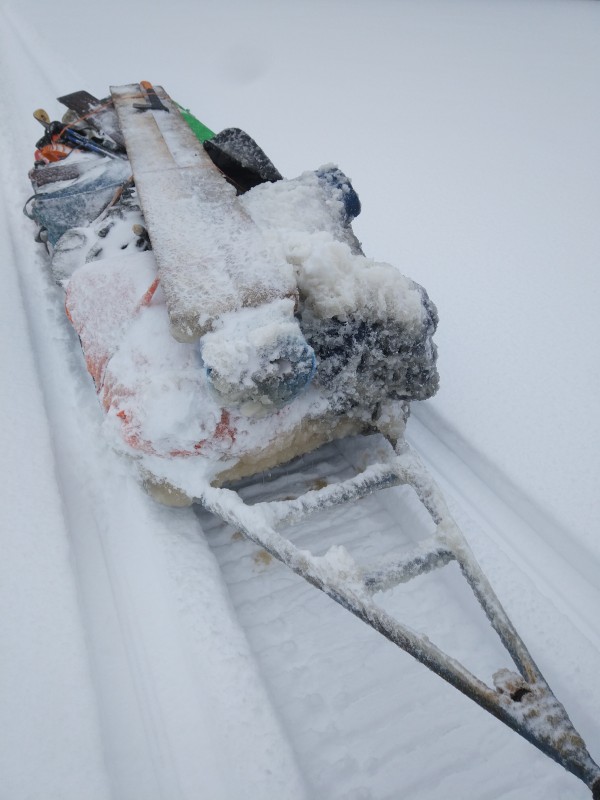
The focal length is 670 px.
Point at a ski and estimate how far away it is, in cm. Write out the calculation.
Pixel: (193, 221)
Endpoints: (131, 85), (235, 309)
Size in pixels = √((235 - 131)² + (309 - 85)²) = 247 px
Real size ≈ 83.0 cm
Depth = focal length · real size / size in pixels = 670 · 83.0 / 247 = 225.1 cm
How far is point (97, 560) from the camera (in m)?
2.062
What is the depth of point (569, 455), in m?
2.369
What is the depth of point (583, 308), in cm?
305.7
